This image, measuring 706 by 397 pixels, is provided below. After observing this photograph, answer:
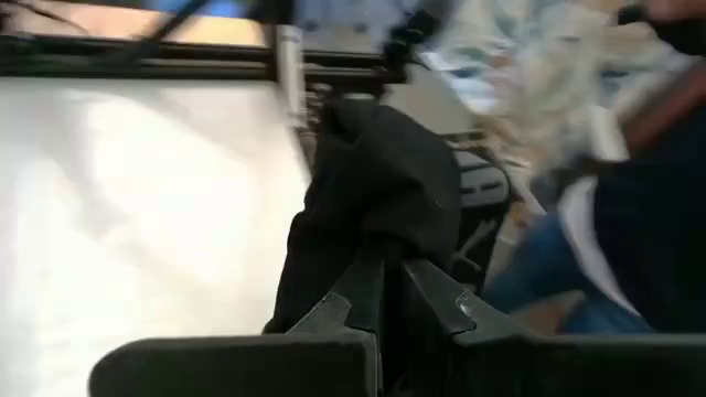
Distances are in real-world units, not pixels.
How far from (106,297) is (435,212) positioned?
38.8cm

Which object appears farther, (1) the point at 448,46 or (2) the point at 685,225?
(1) the point at 448,46

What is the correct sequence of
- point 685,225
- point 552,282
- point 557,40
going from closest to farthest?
point 685,225 → point 552,282 → point 557,40

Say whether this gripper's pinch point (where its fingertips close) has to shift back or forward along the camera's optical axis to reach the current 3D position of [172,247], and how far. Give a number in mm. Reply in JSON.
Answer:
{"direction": "forward", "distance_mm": 300}

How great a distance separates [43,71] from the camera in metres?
0.487

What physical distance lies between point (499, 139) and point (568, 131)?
41.0 centimetres

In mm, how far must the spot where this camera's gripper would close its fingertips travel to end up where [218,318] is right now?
332

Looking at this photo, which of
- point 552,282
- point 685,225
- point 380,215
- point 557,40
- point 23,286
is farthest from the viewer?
point 557,40

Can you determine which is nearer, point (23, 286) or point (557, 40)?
point (23, 286)

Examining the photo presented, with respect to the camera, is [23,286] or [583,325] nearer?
[23,286]

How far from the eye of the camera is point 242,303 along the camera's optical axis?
39.8cm

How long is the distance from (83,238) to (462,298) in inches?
17.67

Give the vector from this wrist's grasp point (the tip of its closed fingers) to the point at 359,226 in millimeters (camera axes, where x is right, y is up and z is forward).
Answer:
(-9, 11, 2)

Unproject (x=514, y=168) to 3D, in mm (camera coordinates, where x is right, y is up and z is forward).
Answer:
(961, 208, 2163)

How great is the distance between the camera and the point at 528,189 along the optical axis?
4.433 feet

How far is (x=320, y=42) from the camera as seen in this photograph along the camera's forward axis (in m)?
0.679

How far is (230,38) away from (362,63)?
9.75 inches

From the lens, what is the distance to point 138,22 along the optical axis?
1.959 feet

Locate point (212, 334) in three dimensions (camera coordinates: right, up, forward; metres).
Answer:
(-0.150, -0.138, 0.371)

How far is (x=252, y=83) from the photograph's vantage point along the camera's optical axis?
2.005ft

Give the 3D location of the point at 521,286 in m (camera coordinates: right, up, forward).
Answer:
(0.406, -0.207, 0.876)

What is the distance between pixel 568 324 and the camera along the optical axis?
717 mm

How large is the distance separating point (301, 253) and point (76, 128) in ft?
1.641

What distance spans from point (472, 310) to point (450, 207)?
0.165ft

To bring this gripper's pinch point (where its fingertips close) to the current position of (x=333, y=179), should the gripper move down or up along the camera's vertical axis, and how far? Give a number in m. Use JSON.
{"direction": "up", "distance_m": 0.027}

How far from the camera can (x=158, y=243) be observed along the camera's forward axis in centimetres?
40.7

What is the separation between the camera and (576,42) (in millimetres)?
1863
